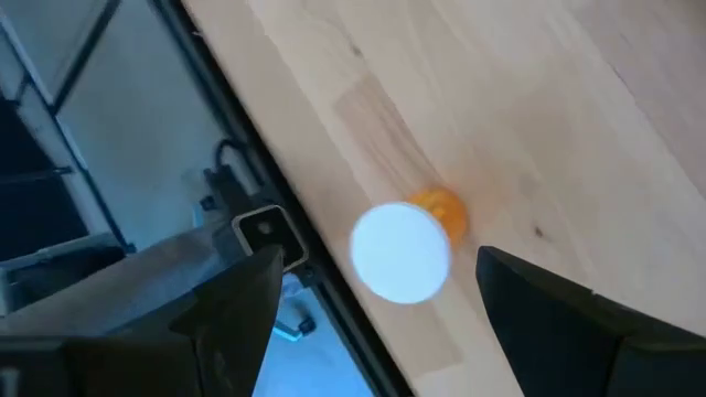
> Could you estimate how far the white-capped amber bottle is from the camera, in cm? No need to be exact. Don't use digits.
Sixteen centimetres.
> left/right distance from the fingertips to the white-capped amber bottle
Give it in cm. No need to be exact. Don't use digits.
One centimetre to the right.
